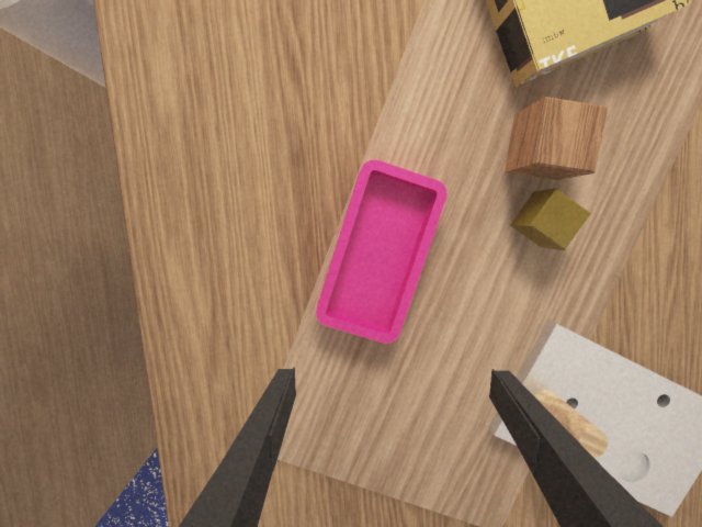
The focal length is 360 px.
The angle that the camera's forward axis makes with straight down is 7°.
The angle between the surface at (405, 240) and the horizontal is 0°.
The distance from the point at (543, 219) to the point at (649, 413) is 8.4 inches.
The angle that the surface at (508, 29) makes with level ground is 90°.
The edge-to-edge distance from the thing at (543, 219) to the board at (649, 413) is 2.6 inches.
